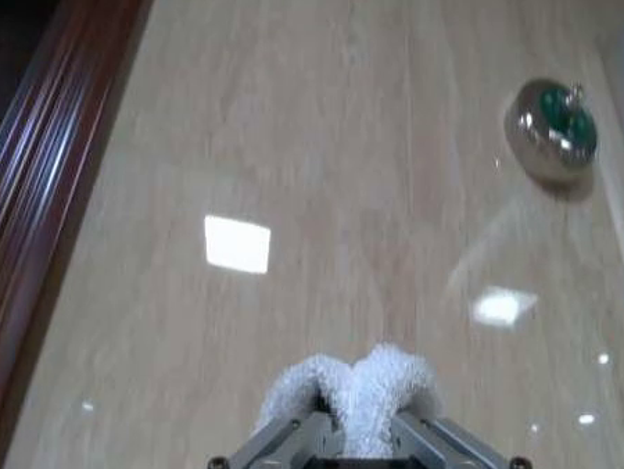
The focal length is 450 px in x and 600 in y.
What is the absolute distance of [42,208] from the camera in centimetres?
31.8

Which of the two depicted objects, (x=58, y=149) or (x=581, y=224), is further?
(x=581, y=224)

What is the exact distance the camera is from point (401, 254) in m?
0.379

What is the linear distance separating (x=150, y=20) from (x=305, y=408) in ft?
1.143

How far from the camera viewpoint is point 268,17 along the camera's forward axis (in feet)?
1.525

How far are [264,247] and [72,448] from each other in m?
0.163

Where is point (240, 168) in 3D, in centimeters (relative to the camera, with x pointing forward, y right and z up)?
(38.3, -5.9, 4.1)

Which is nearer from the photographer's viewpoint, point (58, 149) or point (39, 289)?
point (39, 289)

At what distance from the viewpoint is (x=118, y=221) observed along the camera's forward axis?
34.1 cm

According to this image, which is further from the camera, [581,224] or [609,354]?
[581,224]

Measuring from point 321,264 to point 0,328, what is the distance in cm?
21.6

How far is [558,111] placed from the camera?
440 mm

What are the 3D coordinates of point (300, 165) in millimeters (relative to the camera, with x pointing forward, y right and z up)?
(396, -10, 45)

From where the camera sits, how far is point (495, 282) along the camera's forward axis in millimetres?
385

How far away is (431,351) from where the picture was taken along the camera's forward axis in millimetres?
349

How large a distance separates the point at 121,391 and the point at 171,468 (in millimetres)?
51

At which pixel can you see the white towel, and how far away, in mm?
(361,393), 180 mm

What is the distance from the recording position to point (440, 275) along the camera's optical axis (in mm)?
378
